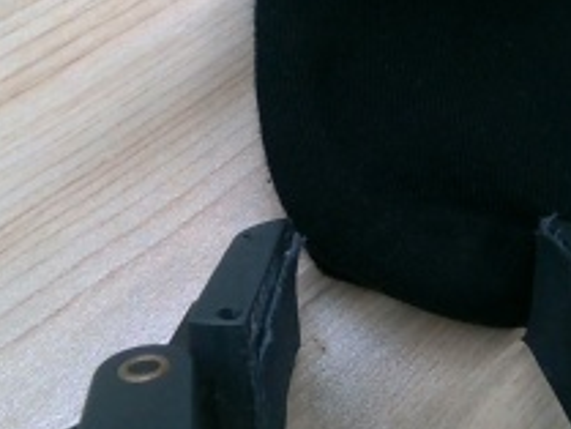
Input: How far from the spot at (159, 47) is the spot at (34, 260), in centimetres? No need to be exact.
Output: 6 centimetres
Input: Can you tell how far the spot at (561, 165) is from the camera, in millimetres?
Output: 101 millimetres
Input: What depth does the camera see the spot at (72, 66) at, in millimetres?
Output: 142 millimetres
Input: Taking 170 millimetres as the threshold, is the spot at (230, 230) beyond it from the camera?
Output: no
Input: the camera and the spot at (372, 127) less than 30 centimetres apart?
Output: yes
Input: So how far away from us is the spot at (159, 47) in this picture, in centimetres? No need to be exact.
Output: 14 centimetres
